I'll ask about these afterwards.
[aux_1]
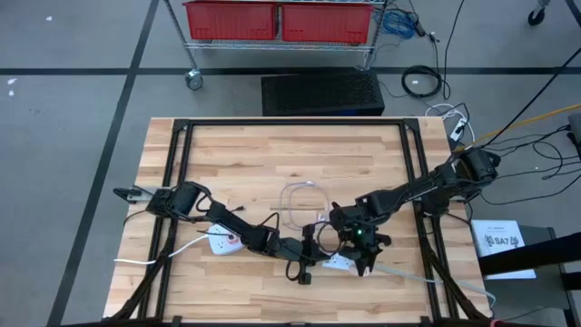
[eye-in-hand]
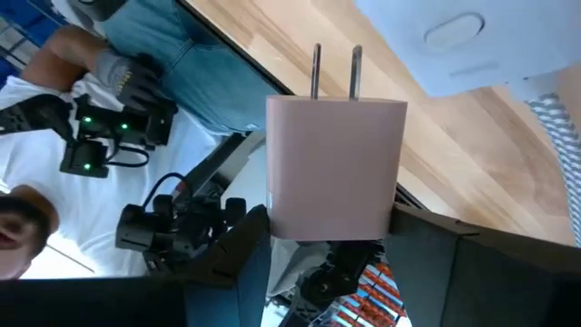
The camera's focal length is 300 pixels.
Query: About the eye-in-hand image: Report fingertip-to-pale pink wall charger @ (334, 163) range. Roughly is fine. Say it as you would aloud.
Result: two centimetres
